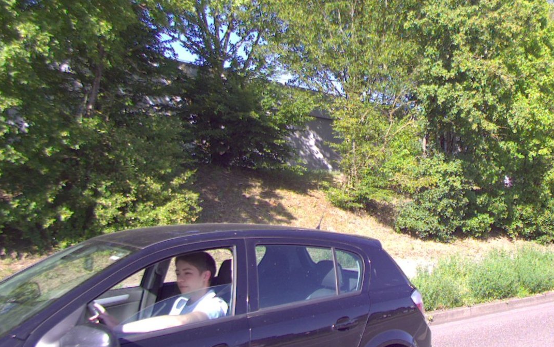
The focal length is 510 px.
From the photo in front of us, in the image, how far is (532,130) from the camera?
48.8 feet

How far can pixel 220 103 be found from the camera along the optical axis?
16.3m

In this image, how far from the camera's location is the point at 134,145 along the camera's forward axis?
1053 centimetres

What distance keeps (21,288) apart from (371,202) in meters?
14.2

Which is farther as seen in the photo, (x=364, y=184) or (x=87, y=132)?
(x=364, y=184)

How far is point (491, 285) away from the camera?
25.9 ft

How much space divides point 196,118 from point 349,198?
5.17m

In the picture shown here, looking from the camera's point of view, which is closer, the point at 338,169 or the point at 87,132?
the point at 87,132

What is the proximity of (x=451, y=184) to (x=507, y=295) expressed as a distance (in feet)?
21.0

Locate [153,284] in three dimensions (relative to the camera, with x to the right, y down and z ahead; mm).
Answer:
(-944, 832, 4091)

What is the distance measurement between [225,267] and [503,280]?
641 cm

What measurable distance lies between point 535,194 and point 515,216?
3.54 feet

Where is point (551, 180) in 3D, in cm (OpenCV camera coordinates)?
(1070, 22, 1889)

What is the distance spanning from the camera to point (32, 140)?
9.03m

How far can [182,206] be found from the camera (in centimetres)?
1086

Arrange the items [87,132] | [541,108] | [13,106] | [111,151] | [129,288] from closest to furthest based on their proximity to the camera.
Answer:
[129,288]
[13,106]
[87,132]
[111,151]
[541,108]

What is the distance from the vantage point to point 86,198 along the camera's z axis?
982cm

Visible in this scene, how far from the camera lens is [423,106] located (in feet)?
50.2

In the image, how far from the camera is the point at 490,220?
15786 mm

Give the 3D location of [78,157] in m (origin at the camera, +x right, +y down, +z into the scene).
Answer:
(-3.78, -0.28, 10.61)

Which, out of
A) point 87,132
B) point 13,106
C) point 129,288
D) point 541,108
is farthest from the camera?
point 541,108

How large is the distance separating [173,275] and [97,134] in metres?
7.73

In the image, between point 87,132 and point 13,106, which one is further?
point 87,132
